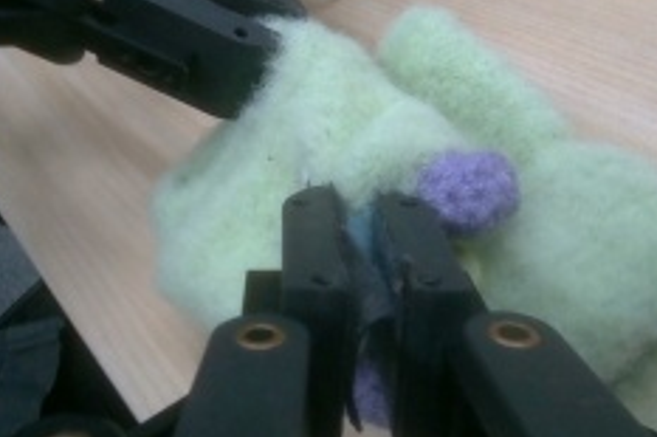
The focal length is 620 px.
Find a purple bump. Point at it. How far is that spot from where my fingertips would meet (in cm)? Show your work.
Where the fingertips would meet: at (340, 230), depth: about 11.2 cm
Purple bump: at (469, 187), depth: about 9.4 cm
Ahead = object depth - fingertip depth = 9.4 - 11.2 = -1.8 cm
Right of the fingertips: about 1.8 cm
Down from the fingertips: about -0.8 cm
Straight-line distance = sqrt(ahead^2 + right^2 + down^2) = sqrt((-1.8)^2 + 1.8^2 + (-0.8)^2) = 2.7 cm
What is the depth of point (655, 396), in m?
0.095
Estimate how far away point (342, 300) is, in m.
0.074
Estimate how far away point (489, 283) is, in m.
0.100
